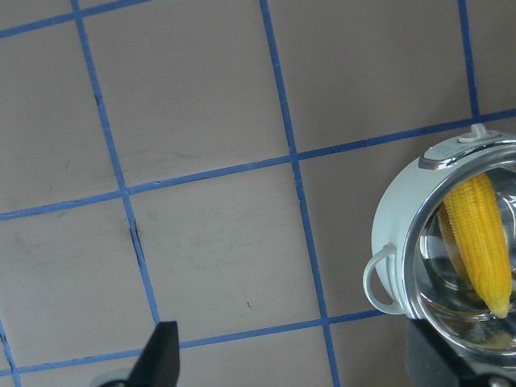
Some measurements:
- how much do i slide the jaws over and up or down so they're lined up on the corn located at (472,209)
A rough figure will do. Tell me briefly.
- 9 inches right and 1 inch up, then it's aligned.
